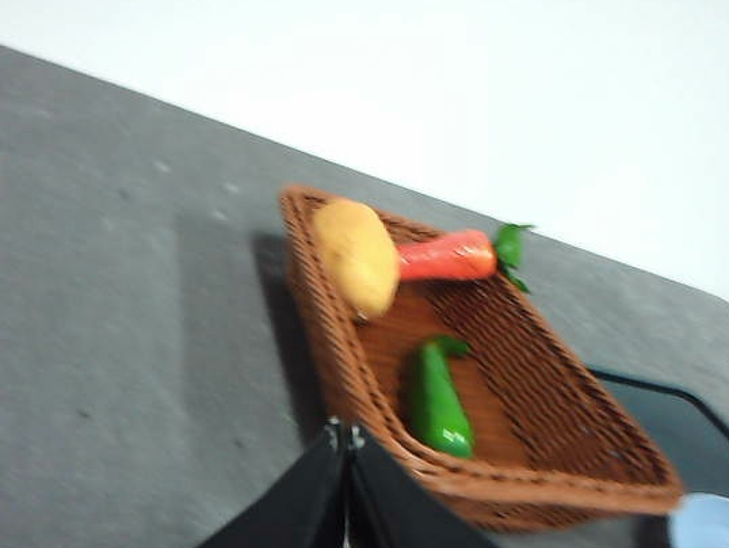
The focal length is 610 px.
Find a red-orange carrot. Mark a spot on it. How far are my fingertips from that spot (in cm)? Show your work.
Where the fingertips would meet: pixel (345, 442), depth ≈ 13.3 cm
Red-orange carrot: pixel (445, 257), depth ≈ 47.6 cm
Forward = object depth − fingertip depth = 47.6 − 13.3 = 34.3 cm
Right of the fingertips ≈ 7.7 cm
Down from the fingertips ≈ -7.4 cm
Total distance = √(forward² + right² + down²) = √(34.3² + 7.7² + (-7.4)²) = 35.9 cm
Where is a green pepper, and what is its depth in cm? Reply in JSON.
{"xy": [438, 400], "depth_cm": 33.4}
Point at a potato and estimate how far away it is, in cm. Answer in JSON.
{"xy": [359, 257], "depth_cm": 39.4}
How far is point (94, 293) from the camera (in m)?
0.351
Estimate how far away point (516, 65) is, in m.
0.758
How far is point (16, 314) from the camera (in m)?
0.311
